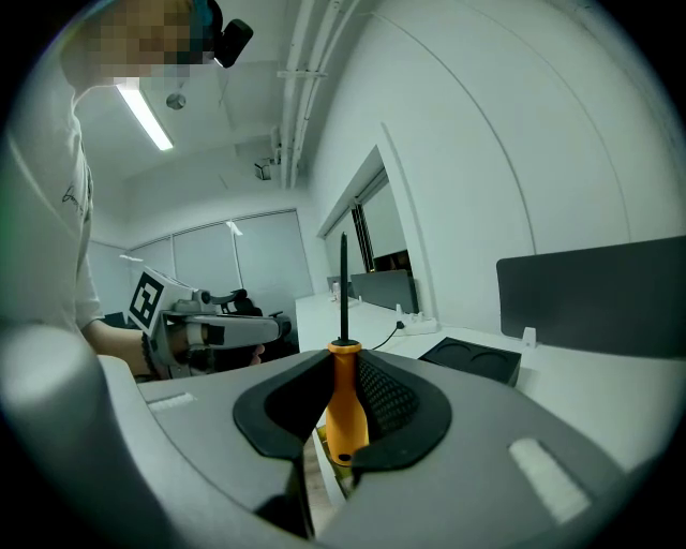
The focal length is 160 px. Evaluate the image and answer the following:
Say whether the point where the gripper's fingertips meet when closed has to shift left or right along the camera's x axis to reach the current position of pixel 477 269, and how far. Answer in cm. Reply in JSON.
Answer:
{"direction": "right", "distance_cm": 51.9}

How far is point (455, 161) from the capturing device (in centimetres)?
48.6

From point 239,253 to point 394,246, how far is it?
2.53 metres

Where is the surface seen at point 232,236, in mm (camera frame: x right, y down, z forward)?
(-1945, -598, 2451)

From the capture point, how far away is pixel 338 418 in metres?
0.10

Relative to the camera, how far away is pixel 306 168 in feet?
9.35

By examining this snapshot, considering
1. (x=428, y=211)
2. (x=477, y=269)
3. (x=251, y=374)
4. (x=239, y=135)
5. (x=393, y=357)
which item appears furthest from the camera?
(x=239, y=135)

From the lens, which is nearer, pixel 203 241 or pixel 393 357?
pixel 393 357

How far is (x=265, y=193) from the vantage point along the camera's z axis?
2648 millimetres

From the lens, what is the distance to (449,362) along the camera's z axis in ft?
0.95

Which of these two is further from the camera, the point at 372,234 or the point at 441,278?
the point at 372,234

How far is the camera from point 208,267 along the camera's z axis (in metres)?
2.29

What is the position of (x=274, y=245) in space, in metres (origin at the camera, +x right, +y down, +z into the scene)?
(-1.215, -0.455, 2.694)

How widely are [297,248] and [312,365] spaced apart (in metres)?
2.89

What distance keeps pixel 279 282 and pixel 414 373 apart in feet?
9.40

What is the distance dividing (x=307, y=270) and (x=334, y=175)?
1740 mm

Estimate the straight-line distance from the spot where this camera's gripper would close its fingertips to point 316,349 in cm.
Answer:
67.5

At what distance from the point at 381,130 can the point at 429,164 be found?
1.391ft

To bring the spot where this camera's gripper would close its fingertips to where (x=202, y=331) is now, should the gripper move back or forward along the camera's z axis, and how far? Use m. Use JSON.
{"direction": "forward", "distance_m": 0.024}

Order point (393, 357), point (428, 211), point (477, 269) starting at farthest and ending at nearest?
point (428, 211) > point (477, 269) > point (393, 357)

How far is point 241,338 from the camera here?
0.15 m

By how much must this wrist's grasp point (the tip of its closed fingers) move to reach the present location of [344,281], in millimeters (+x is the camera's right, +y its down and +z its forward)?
(7, -45, 12)

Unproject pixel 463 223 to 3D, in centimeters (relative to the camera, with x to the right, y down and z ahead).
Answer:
(46.7, -18.5, 53.5)

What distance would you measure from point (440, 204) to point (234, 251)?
9.676 feet

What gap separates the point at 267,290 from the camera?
8.564 ft

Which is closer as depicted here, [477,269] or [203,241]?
[477,269]

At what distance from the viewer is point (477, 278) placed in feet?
1.72
